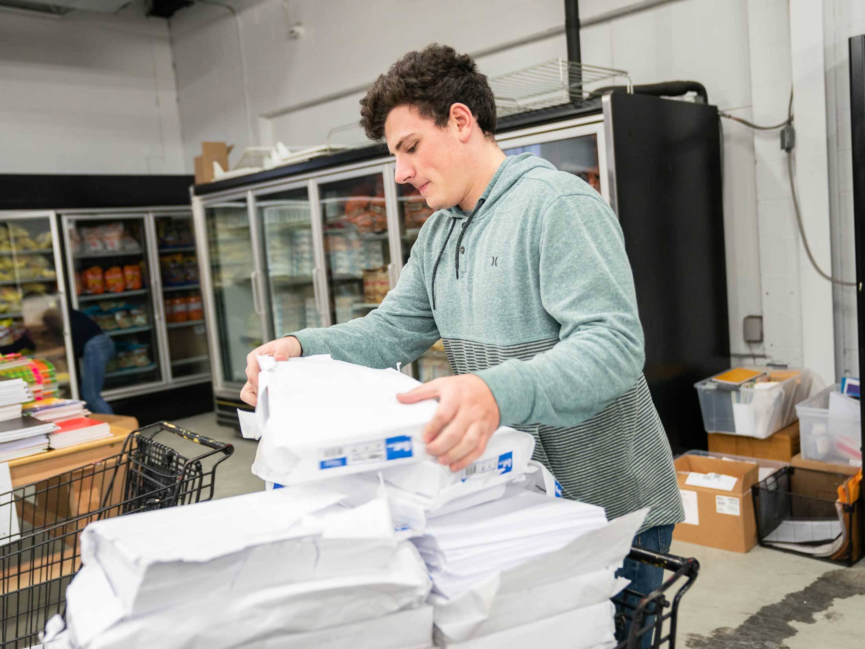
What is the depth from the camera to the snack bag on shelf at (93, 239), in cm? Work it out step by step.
Edges: (92, 226), (92, 252)
Actual size across the line of sight ≈ 22.4 cm
Apparent size = 252 - 226 = 26 px
Focal length ≈ 740 px
Depth = focal length × actual size / apparent size = 740 × 22.4 / 26 = 637.5 cm
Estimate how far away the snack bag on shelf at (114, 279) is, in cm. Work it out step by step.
Edges: (114, 265), (114, 292)
Actual size across the line of sight ≈ 23.5 cm
Apparent size = 292 - 265 = 27 px
Depth = focal length × actual size / apparent size = 740 × 23.5 / 27 = 644.1 cm
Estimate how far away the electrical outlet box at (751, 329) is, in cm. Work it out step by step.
Edges: (753, 314), (753, 343)
Actual size across the line of sight ≈ 14.9 cm
Apparent size = 343 - 314 = 29 px
Depth = focal length × actual size / apparent size = 740 × 14.9 / 29 = 380.2 cm
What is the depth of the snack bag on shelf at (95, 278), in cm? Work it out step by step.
Edges: (95, 266), (95, 294)
Actual size across the line of sight ≈ 24.7 cm
Apparent size = 294 - 266 = 28 px
Depth = focal length × actual size / apparent size = 740 × 24.7 / 28 = 652.8 cm
